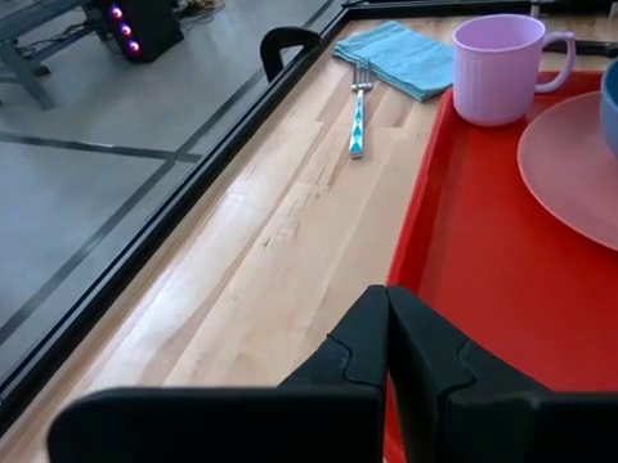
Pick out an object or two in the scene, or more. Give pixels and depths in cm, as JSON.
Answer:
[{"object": "pink mug", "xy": [502, 67], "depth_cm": 38.3}]

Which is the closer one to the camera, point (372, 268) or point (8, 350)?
point (372, 268)

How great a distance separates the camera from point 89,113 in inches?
121.82

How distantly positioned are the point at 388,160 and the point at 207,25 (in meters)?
4.161

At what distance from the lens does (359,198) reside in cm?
41.5

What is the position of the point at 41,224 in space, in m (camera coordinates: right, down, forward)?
(-1.315, -0.034, 2.197)

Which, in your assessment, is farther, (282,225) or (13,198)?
(13,198)

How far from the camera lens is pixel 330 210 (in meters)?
0.412

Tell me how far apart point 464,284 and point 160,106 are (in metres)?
3.005

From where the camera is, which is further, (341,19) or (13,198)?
(13,198)

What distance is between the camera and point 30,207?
2335 millimetres

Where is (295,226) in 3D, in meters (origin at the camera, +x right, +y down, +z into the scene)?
(-0.012, -0.004, 0.407)

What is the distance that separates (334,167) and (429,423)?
1.336 feet

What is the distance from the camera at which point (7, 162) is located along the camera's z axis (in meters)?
2.790

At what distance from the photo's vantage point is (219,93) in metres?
2.912

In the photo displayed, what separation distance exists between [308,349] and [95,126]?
10.028 ft

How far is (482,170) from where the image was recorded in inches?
15.64

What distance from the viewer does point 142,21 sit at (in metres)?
3.535
